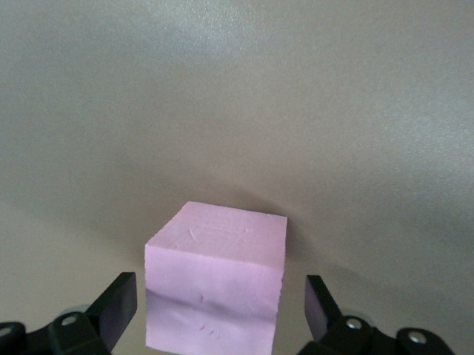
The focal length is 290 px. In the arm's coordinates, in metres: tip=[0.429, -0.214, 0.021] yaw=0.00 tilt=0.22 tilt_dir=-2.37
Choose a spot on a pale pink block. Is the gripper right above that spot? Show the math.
Pale pink block: at (217, 285)
Going straight down, the gripper lands at: (221, 289)
Offset right in the image ≈ 0.007 m
Offset up in the image ≈ 0.025 m
Image right, in the arm's axes = (cos(yaw), sin(yaw)) = (cos(0.00), sin(0.00)) = (1.000, 0.000)
Image up, in the arm's axes = (-sin(yaw), cos(yaw)) = (0.000, 1.000)
Move = offset right × image right + offset up × image up = 0.007 × (1.000, 0.000) + 0.025 × (0.000, 1.000) = (0.007, 0.025) m
New position = tip + move = (0.429, -0.214) + (0.007, 0.025) = (0.436, -0.189) m
Length of the move = √(0.007² + 0.025²) = 0.026 m
Lined up (within 0.02 m)? 0.026 ≥ 0.02, so no
